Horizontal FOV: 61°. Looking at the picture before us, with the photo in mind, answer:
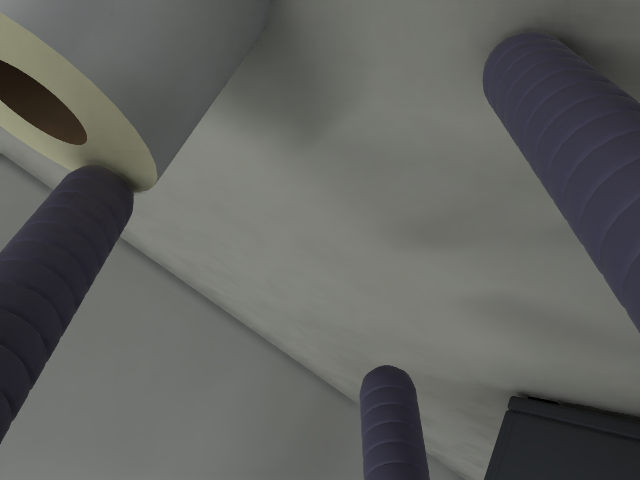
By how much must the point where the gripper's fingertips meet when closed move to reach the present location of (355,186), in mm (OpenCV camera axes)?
(9, -15, 43)

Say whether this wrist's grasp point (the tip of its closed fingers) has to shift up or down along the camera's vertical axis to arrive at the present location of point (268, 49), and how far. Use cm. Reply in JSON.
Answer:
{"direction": "up", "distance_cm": 4.7}

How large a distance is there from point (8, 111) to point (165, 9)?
1.91 inches

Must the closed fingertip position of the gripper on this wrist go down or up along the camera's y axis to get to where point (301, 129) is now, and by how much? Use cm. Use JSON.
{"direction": "up", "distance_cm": 3.1}

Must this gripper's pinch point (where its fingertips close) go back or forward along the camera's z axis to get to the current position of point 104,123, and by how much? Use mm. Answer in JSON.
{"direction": "back", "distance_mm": 36}

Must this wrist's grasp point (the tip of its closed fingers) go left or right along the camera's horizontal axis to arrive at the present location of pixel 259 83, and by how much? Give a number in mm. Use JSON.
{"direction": "left", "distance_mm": 21}

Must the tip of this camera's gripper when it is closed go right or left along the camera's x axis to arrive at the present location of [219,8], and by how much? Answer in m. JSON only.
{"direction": "left", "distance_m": 0.024}

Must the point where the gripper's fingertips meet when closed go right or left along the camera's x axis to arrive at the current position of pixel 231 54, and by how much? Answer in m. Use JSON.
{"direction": "left", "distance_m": 0.023}

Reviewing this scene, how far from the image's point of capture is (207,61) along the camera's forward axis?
0.11 m

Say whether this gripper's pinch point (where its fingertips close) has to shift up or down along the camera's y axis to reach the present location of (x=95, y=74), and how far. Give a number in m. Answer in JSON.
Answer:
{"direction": "up", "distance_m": 0.025}

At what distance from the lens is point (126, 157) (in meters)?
0.12

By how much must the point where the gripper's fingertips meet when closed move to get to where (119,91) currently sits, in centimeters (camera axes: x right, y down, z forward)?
(-3.9, -2.3, -4.5)

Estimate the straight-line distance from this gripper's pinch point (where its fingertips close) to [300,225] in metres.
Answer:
0.09

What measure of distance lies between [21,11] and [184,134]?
0.127 feet

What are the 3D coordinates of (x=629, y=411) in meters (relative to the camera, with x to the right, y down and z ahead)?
(0.138, 0.076, 0.243)

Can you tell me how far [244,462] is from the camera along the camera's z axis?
0.46 meters

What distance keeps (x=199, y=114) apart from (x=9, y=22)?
0.04m

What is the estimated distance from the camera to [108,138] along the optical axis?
110mm

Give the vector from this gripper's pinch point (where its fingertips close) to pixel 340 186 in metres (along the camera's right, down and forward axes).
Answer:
(0.004, -0.015, 0.048)

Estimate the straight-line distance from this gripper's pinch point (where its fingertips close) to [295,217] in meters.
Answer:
0.09
